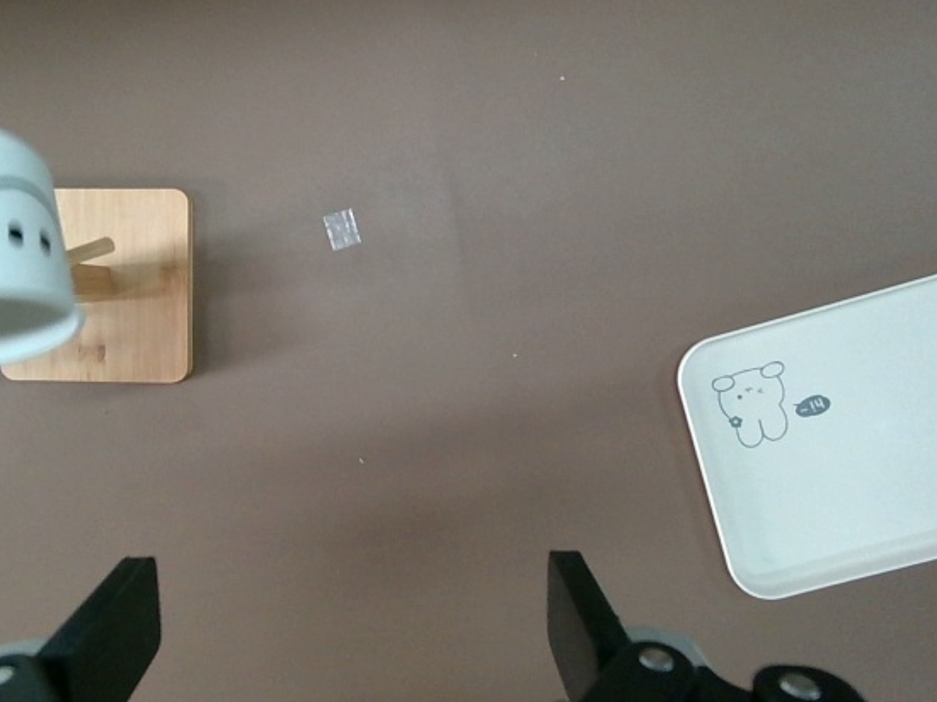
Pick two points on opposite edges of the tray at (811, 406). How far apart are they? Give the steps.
Actual span ≈ 21.7 cm
Edges: (803, 312), (870, 572)
Span in the image = √((870 - 803)² + (572 - 312)²) = 268 px
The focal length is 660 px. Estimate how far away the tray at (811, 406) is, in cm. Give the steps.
Depth = focal length · actual span / span in the image = 660 · 21.7 / 268 = 53.4 cm
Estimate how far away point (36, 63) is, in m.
0.551
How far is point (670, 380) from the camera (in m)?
0.534
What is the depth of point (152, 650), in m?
0.146
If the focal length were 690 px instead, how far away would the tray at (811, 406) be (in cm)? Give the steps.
Depth = focal length · actual span / span in the image = 690 · 21.7 / 268 = 55.9 cm
